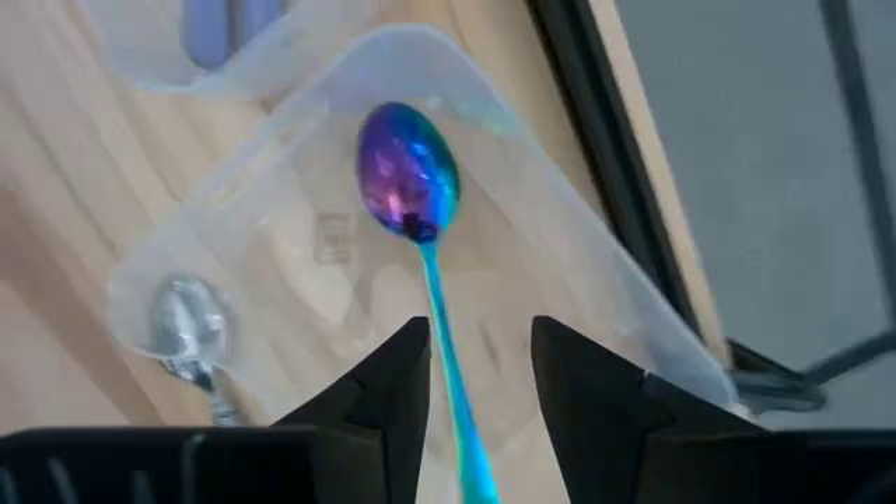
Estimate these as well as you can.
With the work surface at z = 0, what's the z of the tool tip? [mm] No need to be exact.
approx. 122 mm
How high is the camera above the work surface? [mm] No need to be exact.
approx. 224 mm
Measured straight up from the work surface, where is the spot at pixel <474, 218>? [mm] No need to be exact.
approx. 0 mm
